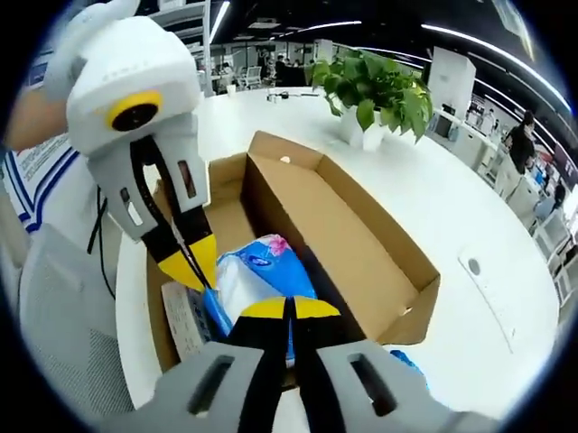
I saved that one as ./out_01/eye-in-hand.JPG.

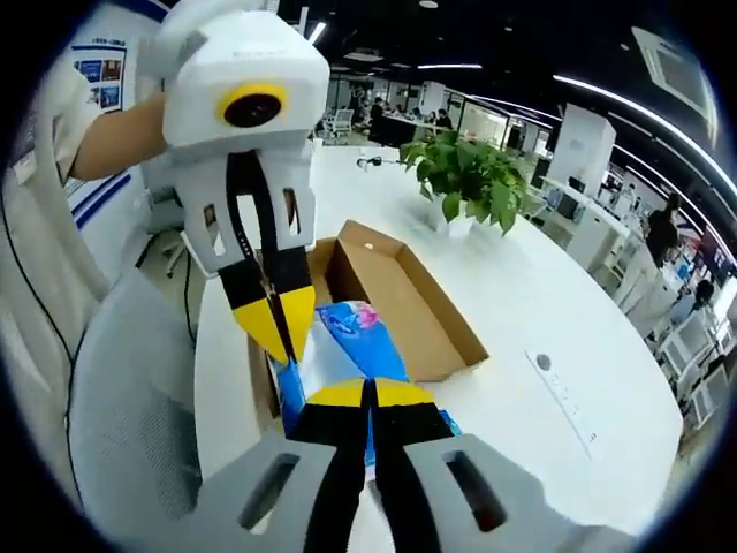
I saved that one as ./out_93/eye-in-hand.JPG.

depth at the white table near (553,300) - 20.1 in
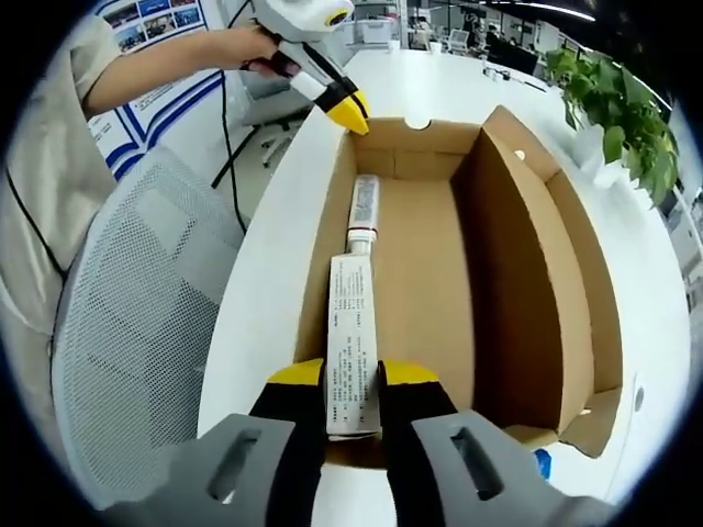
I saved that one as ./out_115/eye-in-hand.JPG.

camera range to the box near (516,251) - 5.9 in
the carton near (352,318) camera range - 5.0 in
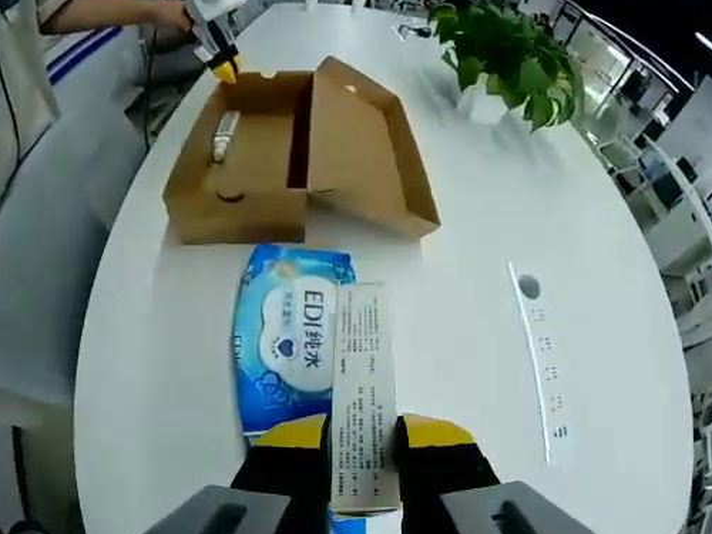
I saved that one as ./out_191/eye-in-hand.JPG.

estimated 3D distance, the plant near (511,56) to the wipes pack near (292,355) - 24.2 in
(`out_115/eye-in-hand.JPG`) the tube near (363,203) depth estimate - 9.1 in
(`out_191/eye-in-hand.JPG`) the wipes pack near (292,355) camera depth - 9.7 in
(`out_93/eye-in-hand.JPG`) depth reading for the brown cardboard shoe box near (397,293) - 15.7 in
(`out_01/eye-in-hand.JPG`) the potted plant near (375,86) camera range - 13.5 in
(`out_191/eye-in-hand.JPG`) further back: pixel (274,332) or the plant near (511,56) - the plant near (511,56)
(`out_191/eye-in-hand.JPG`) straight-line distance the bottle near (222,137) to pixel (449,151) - 15.2 in
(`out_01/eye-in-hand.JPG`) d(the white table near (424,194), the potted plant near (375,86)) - 11.2 in
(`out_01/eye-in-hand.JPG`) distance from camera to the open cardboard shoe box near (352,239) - 8.6 in
